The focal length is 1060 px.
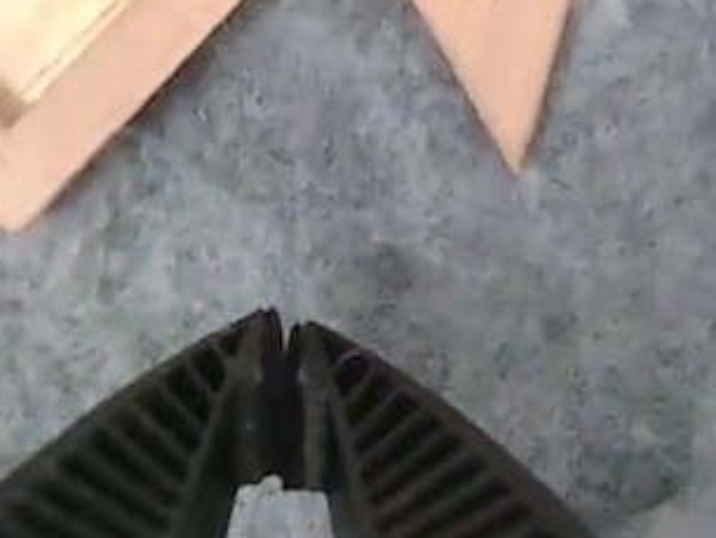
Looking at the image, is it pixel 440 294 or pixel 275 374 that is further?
pixel 440 294

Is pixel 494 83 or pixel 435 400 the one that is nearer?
pixel 435 400

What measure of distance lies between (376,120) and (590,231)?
0.036m

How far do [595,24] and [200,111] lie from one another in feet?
0.187

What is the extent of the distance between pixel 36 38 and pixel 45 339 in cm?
4.1

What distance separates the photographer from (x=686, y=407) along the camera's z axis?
0.164 meters

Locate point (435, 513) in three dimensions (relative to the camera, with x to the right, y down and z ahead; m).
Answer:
(0.007, 0.022, 0.099)

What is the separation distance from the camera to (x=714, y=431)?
16.5cm

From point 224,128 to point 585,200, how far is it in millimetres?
53

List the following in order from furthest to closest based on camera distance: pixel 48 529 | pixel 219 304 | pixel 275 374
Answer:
1. pixel 219 304
2. pixel 275 374
3. pixel 48 529

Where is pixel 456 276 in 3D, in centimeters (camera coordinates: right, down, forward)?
(1.4, 0.1, 15.4)

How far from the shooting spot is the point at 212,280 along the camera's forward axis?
0.485ft

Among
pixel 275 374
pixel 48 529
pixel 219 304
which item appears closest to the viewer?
pixel 48 529

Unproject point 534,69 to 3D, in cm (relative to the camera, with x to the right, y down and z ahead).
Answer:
(2.4, -2.7, 14.3)

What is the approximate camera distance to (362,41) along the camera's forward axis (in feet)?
0.471

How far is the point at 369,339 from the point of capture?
6.05 inches

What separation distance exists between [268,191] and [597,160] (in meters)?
0.048

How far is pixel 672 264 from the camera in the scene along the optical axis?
0.158m

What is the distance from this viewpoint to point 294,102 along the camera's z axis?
144 mm

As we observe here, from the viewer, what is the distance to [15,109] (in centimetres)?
13.7

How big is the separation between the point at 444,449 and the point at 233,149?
0.184 ft

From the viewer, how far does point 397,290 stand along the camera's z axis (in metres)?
0.153
